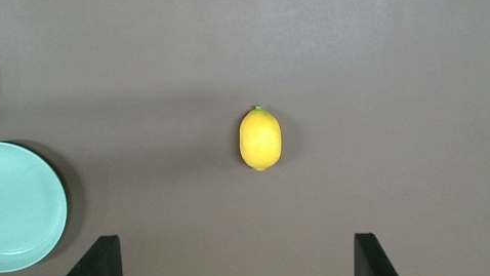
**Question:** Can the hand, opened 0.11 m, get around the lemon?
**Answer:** Yes.

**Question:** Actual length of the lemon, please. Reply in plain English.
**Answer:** Measured along its longest side, the lemon is about 0.090 m.

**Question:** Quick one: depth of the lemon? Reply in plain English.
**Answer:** The distance between the camera and the lemon comes out to 0.546 m.

